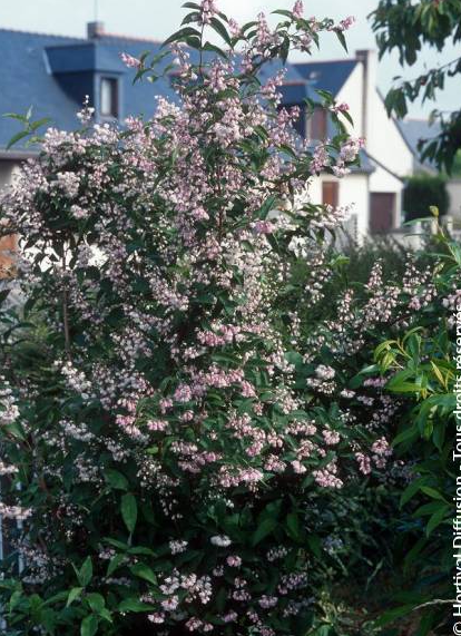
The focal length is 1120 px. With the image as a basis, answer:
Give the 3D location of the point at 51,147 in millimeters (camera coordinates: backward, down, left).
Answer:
(-3606, -550, 577)

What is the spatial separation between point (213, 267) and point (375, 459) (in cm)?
77

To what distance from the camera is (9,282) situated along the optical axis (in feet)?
12.5

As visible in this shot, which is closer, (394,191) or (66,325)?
(66,325)

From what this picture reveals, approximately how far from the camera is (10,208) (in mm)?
3652

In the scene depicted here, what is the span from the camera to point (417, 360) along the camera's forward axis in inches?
126

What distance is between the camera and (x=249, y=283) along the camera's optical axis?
3.36 m

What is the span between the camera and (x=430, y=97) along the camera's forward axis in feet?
27.0

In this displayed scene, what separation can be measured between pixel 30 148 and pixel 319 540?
25.5 m

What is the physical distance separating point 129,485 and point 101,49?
30.1 meters

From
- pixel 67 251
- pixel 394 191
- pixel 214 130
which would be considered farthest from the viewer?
pixel 394 191

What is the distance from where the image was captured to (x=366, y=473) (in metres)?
3.46

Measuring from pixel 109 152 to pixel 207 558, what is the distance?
4.41 feet

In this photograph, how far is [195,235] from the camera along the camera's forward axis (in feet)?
10.8

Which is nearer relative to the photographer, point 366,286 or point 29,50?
point 366,286

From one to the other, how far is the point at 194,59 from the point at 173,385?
1.07m

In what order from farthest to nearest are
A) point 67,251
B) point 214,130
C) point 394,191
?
1. point 394,191
2. point 67,251
3. point 214,130

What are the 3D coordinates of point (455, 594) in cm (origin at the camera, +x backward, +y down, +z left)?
(-306, 76, -62)

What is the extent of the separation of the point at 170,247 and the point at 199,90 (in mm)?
481

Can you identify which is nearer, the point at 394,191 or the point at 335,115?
the point at 335,115

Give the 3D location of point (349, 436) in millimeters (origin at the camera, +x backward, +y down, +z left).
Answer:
(-3418, 361, -363)

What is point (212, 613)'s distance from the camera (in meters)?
3.48

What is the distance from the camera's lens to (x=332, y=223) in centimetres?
358
